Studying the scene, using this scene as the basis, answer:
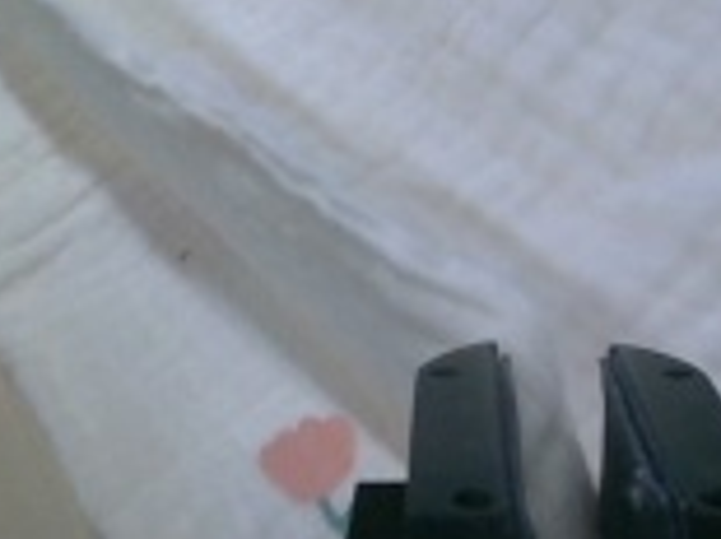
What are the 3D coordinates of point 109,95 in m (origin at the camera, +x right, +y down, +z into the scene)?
(-0.046, -0.032, 0.200)

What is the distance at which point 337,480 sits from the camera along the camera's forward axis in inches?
5.54

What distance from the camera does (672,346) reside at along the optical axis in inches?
5.08

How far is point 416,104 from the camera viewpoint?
18.2 cm

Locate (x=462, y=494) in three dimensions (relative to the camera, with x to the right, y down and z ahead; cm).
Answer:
(0.8, 1.7, 7.5)

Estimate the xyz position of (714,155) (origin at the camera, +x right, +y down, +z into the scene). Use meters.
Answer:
(0.054, -0.017, 0.151)

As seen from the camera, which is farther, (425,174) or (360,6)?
(360,6)

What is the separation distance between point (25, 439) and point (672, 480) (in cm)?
12.5

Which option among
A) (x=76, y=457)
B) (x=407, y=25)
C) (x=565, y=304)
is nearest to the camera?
(x=565, y=304)

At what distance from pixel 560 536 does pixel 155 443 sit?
0.087m

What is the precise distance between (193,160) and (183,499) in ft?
0.200

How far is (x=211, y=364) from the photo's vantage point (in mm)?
166

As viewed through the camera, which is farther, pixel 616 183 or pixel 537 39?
pixel 537 39

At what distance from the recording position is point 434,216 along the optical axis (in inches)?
6.50

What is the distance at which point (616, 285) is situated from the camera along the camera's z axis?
0.140m

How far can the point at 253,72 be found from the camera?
0.200 meters

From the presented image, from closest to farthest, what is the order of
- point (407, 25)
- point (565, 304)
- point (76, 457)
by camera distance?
1. point (565, 304)
2. point (76, 457)
3. point (407, 25)

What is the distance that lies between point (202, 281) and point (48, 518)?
0.046m

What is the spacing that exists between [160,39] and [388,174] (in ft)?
0.216

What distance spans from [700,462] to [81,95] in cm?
16.5

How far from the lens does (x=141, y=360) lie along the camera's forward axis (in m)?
0.171

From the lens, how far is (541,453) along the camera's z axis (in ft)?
0.310

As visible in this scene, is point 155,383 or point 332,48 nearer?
point 155,383
